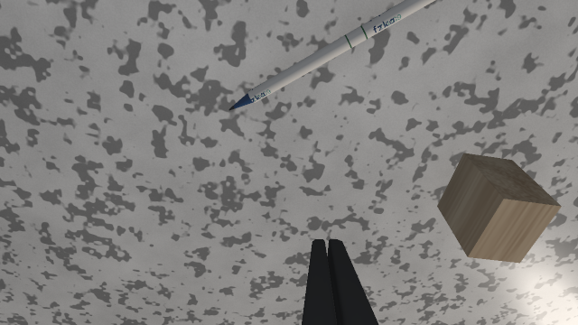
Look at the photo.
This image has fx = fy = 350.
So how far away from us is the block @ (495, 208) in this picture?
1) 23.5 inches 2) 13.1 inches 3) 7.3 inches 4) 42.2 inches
3
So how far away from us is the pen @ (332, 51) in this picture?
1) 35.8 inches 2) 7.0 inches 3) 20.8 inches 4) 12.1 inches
2
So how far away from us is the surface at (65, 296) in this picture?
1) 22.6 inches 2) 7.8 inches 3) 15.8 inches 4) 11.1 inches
4
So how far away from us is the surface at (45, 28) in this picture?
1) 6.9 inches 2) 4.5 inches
1
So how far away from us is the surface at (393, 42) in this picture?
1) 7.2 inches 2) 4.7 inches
1
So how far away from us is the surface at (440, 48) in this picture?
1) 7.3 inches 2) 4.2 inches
1
